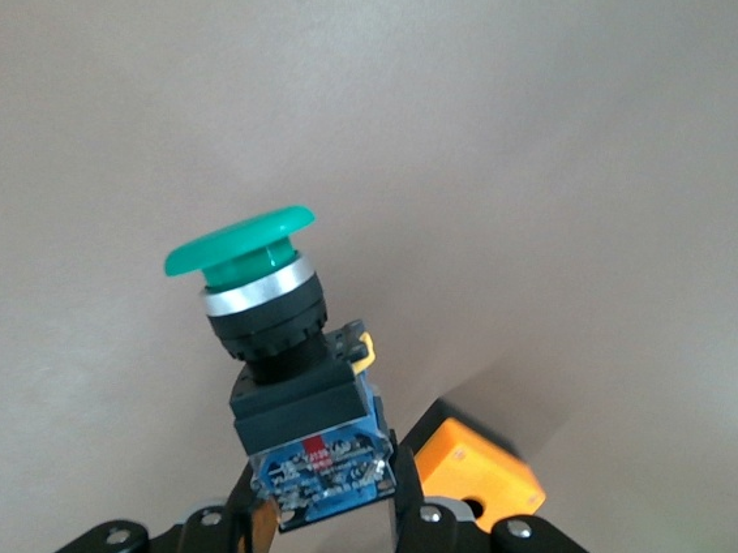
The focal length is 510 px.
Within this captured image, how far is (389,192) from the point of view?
0.338 metres

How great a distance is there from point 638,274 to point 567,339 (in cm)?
6.8

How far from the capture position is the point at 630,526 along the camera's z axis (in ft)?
1.392

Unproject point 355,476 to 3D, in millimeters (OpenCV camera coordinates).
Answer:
(-4, 51, 128)

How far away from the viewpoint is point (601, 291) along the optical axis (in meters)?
0.365

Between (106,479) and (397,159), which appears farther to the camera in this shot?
(106,479)

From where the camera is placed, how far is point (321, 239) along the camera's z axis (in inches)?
13.53

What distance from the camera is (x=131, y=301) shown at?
34.8cm

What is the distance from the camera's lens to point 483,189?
341 millimetres

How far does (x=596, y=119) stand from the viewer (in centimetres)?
33.3

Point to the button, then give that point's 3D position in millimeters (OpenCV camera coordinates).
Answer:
(277, 365), at (-23, 22, 125)

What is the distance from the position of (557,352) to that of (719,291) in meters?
0.126

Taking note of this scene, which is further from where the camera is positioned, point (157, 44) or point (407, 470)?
point (157, 44)

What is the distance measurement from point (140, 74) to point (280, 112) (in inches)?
3.47

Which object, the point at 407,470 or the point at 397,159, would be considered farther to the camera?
the point at 397,159

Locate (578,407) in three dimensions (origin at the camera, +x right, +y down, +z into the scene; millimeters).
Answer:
(163, 102, 390)

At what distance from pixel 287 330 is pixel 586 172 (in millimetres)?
288

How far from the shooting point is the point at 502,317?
366mm
